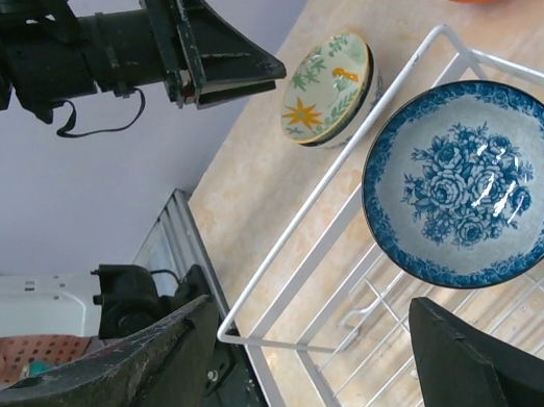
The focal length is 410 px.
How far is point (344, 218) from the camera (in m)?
0.288
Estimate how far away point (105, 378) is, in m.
0.075
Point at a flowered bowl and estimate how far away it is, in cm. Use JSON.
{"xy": [471, 177], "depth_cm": 27.2}
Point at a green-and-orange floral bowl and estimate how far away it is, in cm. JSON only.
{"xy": [327, 88], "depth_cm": 46.2}
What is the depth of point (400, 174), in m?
0.273
